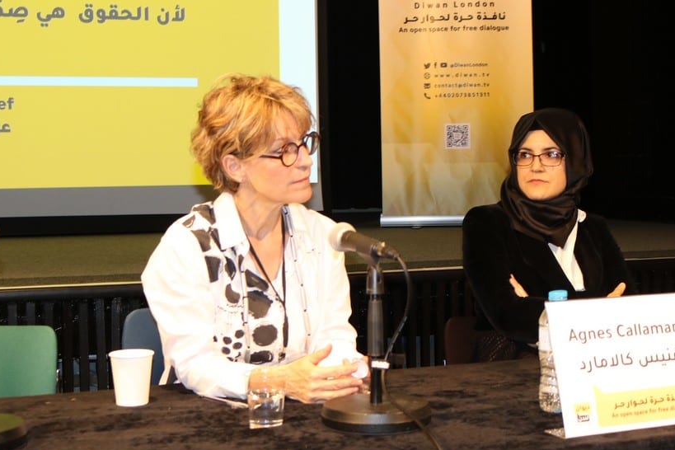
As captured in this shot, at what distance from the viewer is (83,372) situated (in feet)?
11.6

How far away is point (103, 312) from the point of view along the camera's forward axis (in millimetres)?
3543

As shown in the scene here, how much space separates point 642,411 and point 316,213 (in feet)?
3.15

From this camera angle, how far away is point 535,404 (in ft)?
5.36

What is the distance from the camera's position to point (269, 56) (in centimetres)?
422

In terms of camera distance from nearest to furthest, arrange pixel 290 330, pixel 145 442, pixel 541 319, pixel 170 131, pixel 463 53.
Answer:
pixel 145 442 < pixel 541 319 < pixel 290 330 < pixel 170 131 < pixel 463 53

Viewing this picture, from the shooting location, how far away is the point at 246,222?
2.06 meters

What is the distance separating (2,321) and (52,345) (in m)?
1.45

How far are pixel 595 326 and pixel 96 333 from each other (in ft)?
8.10

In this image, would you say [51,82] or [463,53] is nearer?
[51,82]

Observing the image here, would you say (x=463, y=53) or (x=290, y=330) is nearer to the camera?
(x=290, y=330)

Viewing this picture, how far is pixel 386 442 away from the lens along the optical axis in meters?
1.40

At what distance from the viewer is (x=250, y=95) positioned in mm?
1975

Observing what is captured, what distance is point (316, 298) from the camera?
2.10 m

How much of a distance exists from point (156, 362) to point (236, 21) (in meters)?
2.30

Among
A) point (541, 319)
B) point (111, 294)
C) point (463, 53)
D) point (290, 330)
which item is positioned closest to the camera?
point (541, 319)

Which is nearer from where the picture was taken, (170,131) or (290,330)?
(290,330)

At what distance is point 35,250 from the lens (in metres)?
4.23

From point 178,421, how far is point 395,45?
11.9 feet

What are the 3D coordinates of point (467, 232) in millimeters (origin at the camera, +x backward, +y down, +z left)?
(-2608, 22, -364)

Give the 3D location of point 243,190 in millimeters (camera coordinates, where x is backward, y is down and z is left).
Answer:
(-2054, -75, 205)

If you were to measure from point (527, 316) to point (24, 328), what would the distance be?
1228 millimetres

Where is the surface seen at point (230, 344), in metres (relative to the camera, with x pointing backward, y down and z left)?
(-1.96, 0.25, 0.22)
